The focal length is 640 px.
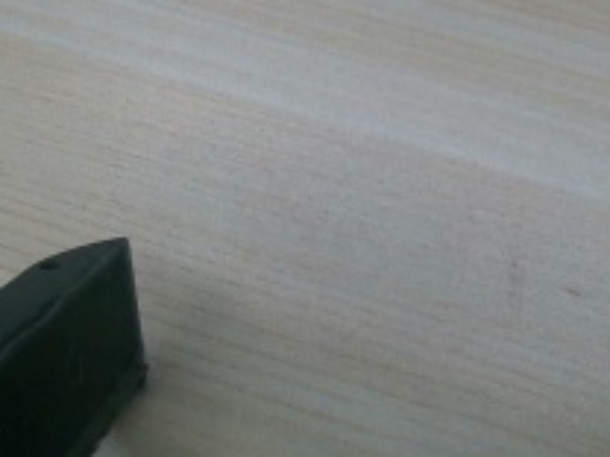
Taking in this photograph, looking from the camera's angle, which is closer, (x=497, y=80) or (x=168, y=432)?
(x=168, y=432)

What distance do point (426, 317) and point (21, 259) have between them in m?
0.068

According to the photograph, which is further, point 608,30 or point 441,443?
point 608,30

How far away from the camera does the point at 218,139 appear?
0.120 meters

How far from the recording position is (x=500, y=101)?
11.7 cm

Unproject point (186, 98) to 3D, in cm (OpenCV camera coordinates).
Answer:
(-2.2, -2.5, 12.5)

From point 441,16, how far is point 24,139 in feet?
0.274

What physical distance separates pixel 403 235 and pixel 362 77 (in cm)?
3.5

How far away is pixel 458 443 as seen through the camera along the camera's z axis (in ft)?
0.300

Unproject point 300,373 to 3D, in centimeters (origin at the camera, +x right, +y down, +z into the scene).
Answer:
(0.0, 2.2, 9.9)

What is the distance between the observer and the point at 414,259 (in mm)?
105

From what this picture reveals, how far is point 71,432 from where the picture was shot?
7.1 centimetres

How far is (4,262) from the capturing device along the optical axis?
4.45 inches

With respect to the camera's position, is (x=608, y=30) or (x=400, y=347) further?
(x=608, y=30)

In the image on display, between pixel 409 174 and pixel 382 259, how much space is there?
1.7cm

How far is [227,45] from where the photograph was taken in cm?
13.0

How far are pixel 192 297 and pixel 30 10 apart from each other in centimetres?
7.6

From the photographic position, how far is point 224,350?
10.2 centimetres

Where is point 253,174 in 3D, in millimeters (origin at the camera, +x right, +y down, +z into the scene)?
(-9, -10, 116)

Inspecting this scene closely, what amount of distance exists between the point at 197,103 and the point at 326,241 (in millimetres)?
38

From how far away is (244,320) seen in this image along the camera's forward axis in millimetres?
104
